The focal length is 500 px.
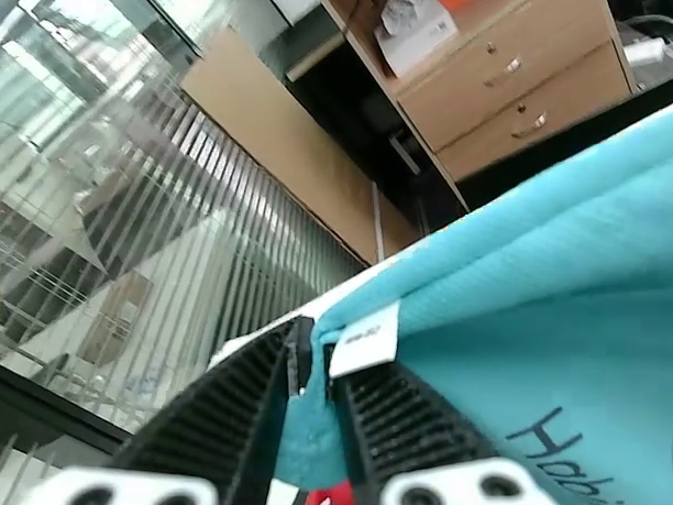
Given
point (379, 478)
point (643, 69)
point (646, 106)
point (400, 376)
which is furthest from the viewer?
point (643, 69)

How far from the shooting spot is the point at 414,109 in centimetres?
145.3

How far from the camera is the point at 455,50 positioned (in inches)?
52.05

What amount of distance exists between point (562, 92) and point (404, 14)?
50.0cm

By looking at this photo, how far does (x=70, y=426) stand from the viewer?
1.804ft

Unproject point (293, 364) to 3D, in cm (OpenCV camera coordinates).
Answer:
(-1.0, 2.6, 11.7)

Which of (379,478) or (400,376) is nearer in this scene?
(379,478)

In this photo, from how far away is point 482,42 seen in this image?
1304 mm

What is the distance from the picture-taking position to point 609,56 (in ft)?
4.265

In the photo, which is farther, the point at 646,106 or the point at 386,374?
the point at 646,106

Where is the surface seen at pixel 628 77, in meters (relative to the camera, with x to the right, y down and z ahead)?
(0.793, -0.475, 1.339)

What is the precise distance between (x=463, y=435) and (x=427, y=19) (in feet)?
4.954

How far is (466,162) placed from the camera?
1.576 meters

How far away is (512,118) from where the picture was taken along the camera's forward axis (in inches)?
57.21

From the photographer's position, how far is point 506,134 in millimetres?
1494

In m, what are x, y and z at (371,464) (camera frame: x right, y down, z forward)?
(0.006, 0.035, 0.082)

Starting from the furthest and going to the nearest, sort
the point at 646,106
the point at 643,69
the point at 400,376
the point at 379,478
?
the point at 643,69
the point at 646,106
the point at 400,376
the point at 379,478

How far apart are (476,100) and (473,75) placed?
79 mm

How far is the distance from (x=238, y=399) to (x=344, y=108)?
2055 millimetres

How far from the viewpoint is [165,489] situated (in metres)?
0.071

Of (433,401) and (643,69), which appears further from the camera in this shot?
(643,69)
